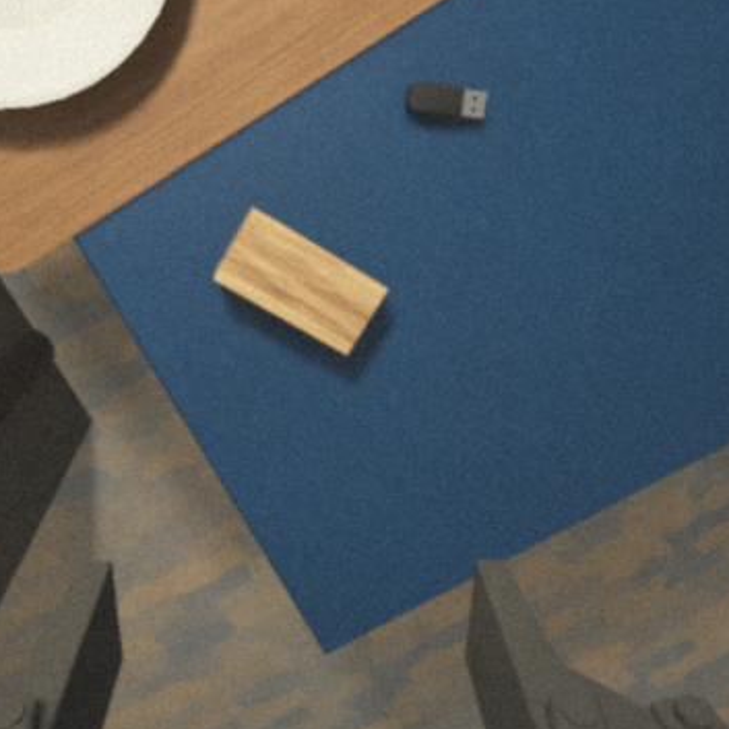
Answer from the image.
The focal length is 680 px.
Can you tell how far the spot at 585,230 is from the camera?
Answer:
35.9 cm.
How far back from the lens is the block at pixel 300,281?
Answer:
30.9 cm.
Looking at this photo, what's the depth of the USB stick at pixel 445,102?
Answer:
31.6 cm.
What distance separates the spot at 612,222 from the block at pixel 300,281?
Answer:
16.9 cm.
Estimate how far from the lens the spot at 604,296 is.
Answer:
37.2 cm.
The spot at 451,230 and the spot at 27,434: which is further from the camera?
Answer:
The spot at 27,434.
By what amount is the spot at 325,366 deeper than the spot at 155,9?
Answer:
8.4 cm.
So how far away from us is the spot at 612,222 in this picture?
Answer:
36.1 cm.
